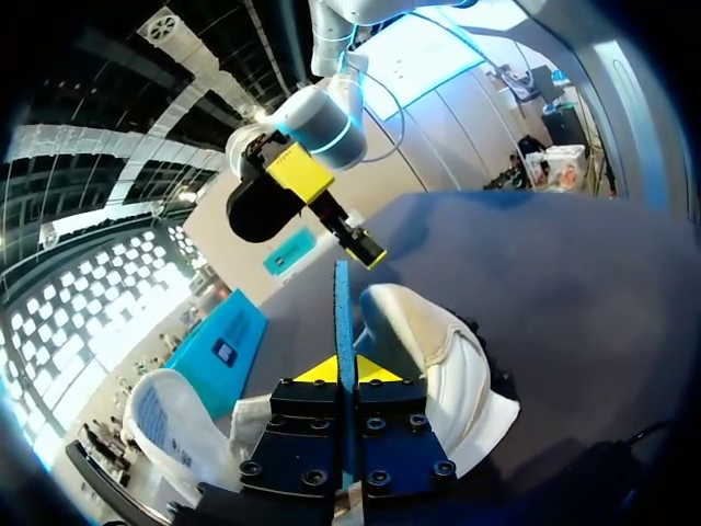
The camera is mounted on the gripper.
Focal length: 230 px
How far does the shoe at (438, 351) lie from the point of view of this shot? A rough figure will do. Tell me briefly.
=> Maybe 9 cm.
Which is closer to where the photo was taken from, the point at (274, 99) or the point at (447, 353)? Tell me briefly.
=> The closer one is the point at (447, 353).
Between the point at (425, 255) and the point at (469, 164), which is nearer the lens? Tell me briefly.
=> Should be the point at (425, 255).
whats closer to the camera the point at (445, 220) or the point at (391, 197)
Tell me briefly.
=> Looks like the point at (445, 220).
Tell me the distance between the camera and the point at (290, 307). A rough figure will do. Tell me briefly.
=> It's roughly 64 cm from the lens.
